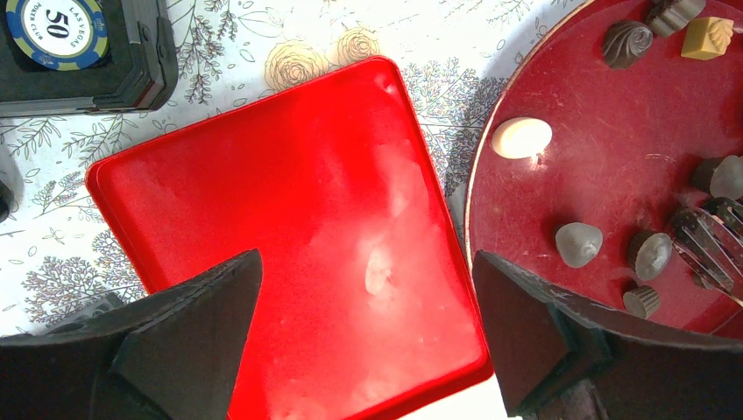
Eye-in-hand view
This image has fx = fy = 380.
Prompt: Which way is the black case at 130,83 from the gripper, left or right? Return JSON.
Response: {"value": "left"}

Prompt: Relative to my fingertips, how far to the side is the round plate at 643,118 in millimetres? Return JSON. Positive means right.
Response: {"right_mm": 195}

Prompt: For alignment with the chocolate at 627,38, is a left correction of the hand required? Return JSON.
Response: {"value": false}

